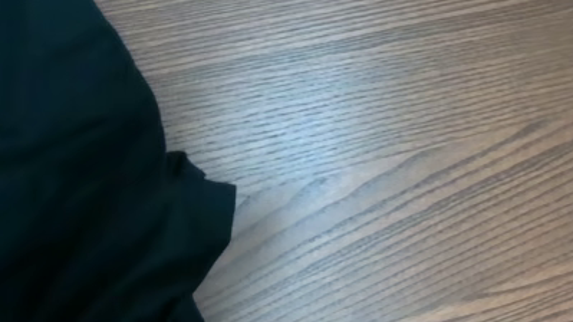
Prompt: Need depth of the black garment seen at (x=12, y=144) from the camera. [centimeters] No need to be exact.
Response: ~29cm

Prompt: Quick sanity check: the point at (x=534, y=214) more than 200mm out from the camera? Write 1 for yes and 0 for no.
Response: 1

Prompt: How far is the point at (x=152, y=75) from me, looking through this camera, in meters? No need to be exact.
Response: ~0.32m

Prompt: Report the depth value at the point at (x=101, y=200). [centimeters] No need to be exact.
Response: ~29cm

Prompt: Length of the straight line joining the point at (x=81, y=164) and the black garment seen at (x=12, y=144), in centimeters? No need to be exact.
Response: ~4cm

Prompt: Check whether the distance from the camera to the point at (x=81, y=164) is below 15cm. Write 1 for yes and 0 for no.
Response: 0

